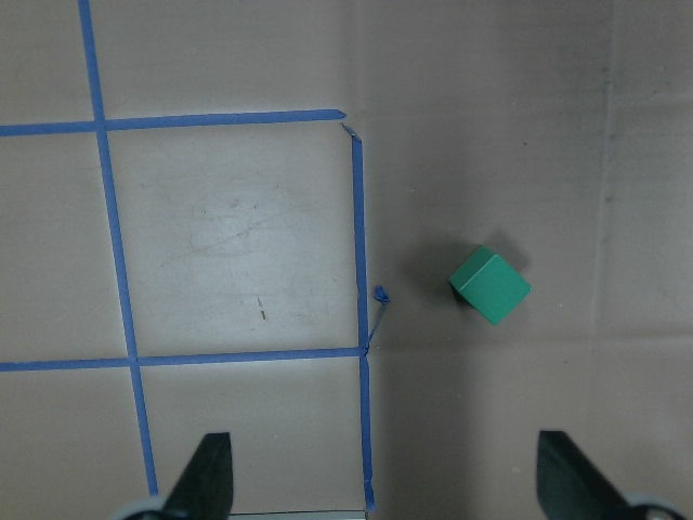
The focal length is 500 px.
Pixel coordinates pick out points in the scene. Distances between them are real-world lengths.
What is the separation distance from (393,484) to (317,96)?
0.419m

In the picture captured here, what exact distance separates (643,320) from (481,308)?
193 mm

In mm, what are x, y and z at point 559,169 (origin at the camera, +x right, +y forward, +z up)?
(202, 483, 89)

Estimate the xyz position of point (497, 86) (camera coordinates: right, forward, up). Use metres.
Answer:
(0.137, 0.466, 0.163)

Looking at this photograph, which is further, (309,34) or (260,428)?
(260,428)

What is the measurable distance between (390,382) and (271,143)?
273 mm

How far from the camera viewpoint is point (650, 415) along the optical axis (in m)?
0.543

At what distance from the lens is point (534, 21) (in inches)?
17.86

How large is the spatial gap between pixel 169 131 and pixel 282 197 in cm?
12.1

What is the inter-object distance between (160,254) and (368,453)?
30.5 centimetres

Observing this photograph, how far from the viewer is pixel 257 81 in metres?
0.462

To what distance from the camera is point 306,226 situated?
49.3 centimetres

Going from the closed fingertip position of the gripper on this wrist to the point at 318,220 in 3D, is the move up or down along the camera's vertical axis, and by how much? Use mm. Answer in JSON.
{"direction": "up", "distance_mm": 98}

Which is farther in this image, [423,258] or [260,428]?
[260,428]

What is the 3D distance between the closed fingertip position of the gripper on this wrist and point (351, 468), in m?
0.429

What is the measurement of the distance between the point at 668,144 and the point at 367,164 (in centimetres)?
28.9

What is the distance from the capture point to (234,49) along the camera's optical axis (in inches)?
17.96

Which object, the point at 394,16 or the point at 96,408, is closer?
the point at 394,16

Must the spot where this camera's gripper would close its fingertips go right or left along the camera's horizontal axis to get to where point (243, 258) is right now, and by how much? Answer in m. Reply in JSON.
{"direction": "left", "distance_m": 0.118}

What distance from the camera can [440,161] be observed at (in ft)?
1.577

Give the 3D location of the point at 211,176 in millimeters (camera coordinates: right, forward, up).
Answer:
(-132, 481, 82)

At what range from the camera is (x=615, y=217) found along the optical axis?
0.494 m

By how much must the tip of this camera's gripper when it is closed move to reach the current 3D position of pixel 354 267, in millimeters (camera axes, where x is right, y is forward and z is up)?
(-7, 342, 53)

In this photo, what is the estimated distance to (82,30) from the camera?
0.451 meters

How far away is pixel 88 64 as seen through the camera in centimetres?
45.7
